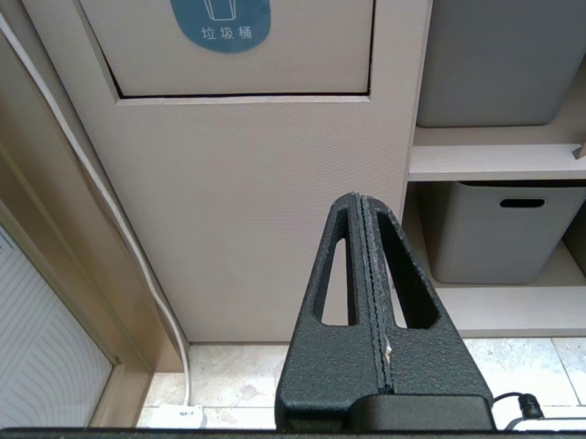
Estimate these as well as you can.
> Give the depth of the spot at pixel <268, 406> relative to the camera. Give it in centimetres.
approx. 76.4 cm
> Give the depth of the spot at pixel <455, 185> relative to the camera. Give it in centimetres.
approx. 69.1 cm
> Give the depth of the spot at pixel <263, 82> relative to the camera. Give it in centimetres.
approx. 47.5 cm
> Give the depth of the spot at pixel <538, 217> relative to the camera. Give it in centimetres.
approx. 69.8 cm
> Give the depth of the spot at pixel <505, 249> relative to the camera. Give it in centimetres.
approx. 76.6 cm
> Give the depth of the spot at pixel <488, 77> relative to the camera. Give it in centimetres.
approx. 54.4 cm
